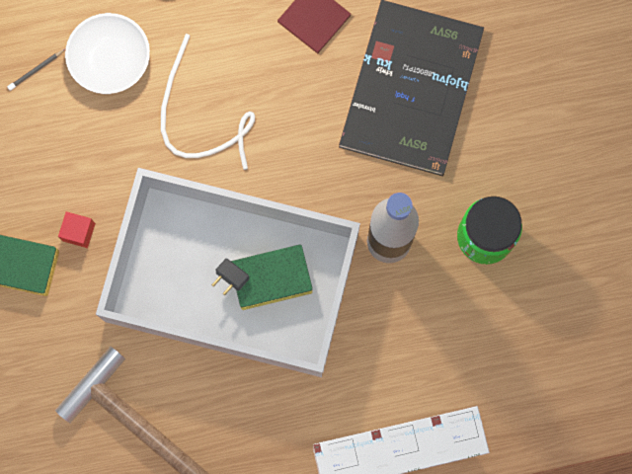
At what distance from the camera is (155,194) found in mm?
1807

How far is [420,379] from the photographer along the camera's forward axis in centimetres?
176.2

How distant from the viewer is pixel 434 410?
175.4cm

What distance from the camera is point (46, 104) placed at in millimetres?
1834

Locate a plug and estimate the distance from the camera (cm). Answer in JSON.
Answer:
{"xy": [231, 276], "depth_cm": 173.7}

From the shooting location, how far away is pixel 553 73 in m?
1.842

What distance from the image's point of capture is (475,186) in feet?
5.945

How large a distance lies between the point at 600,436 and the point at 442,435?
36.1cm

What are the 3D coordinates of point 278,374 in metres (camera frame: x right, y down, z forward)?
(-0.049, 0.183, 1.763)

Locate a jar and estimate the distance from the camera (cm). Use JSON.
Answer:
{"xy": [489, 230], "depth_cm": 170.4}

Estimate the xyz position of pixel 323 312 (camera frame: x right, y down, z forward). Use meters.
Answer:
(0.010, 0.101, 1.776)

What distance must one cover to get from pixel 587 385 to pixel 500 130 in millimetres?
365

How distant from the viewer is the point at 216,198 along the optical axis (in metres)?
1.766

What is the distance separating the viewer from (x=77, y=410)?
1.733 meters

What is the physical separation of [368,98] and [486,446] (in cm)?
55.9

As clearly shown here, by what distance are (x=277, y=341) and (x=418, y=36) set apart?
1.522ft
